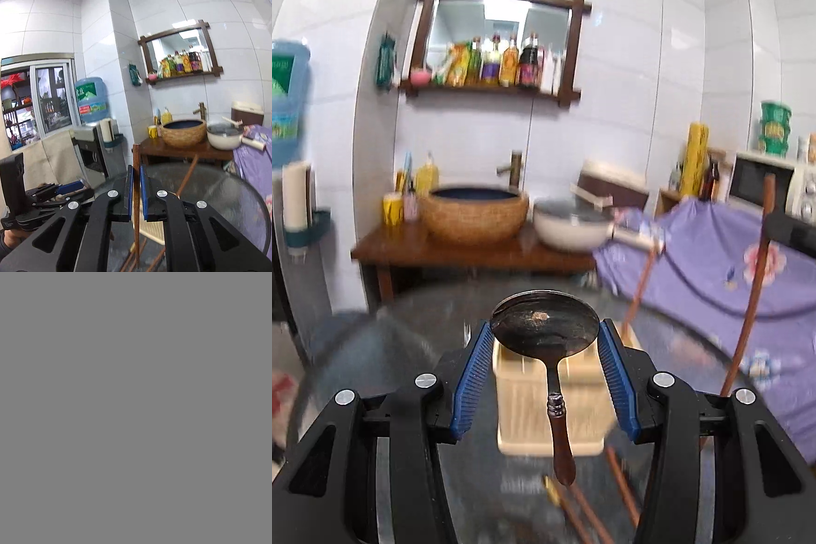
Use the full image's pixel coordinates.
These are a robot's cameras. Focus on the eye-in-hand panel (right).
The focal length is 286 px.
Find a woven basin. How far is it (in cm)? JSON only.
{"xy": [475, 214], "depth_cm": 81.2}
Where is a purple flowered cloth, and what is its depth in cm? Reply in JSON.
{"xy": [706, 269], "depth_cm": 85.7}
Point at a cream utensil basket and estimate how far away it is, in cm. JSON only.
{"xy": [523, 412], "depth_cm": 25.2}
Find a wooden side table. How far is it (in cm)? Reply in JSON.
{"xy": [473, 253], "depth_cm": 84.5}
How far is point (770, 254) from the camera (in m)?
0.692
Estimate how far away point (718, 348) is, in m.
0.507
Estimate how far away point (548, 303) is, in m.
0.121
